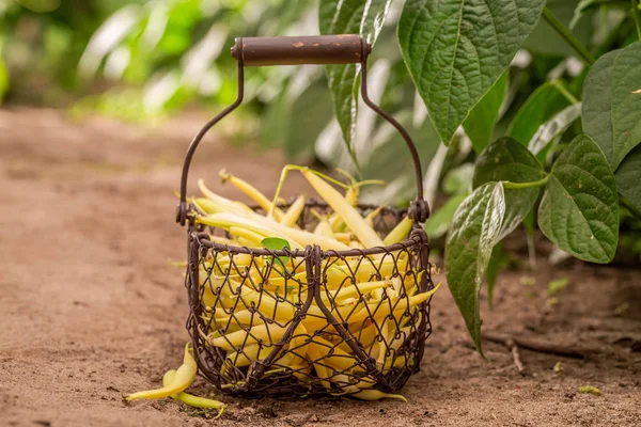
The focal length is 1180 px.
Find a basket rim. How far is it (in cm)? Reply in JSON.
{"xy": [301, 253], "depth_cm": 74.2}
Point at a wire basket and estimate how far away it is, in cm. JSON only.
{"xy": [308, 285], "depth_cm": 74.9}
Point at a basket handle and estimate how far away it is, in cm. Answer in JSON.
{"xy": [296, 58], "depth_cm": 78.4}
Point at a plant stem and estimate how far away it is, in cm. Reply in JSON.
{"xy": [568, 36], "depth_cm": 87.0}
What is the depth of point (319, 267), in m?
0.747
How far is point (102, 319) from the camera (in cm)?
94.4
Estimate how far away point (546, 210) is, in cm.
80.6
